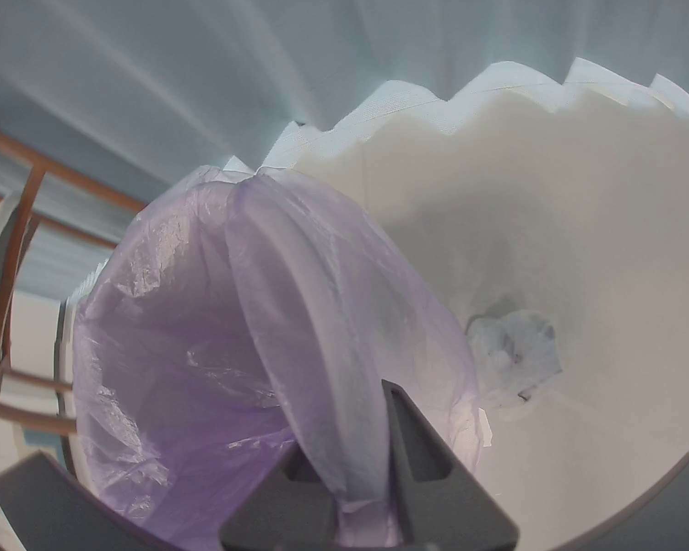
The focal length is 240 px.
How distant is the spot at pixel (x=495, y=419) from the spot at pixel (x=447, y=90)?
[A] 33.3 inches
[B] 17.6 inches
[B] 17.6 inches
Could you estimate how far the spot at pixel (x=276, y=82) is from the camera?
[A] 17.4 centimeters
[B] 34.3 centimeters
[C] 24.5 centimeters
[B] 34.3 centimeters
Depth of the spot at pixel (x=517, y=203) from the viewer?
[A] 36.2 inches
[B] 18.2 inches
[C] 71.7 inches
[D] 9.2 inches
[D] 9.2 inches
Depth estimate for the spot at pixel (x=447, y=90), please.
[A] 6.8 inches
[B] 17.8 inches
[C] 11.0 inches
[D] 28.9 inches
[C] 11.0 inches
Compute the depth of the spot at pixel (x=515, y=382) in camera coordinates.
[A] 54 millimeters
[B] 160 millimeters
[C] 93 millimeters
[B] 160 millimeters
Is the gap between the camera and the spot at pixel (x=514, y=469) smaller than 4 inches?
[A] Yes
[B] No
[B] No
